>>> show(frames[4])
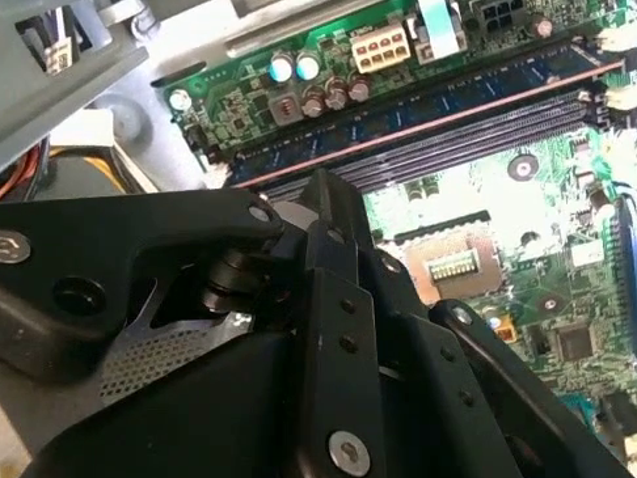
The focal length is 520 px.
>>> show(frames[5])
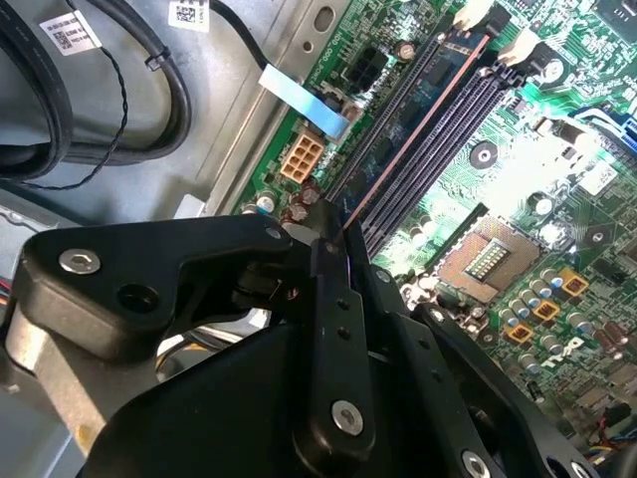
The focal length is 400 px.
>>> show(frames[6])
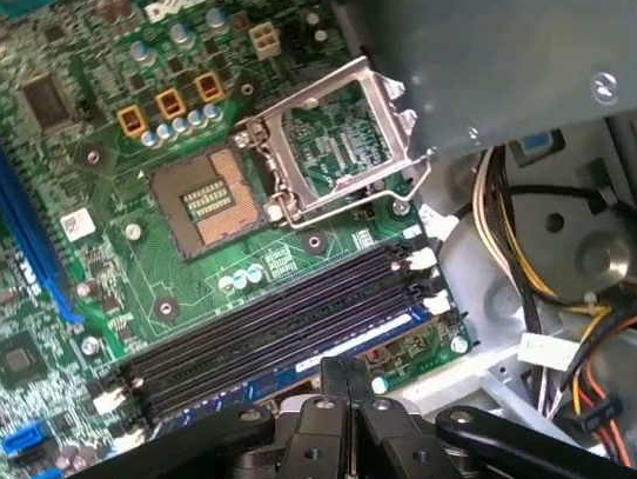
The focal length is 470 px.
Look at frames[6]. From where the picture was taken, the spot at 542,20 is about 98 millimetres away.
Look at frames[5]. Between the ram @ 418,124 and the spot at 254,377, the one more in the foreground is the spot at 254,377.
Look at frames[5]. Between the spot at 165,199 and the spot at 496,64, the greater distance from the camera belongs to the spot at 165,199.
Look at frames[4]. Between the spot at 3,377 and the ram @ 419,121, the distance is 139 millimetres.
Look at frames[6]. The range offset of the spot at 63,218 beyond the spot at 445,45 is 63 millimetres.
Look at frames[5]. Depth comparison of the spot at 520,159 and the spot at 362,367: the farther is the spot at 520,159.
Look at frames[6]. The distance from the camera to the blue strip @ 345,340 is 211 millimetres.
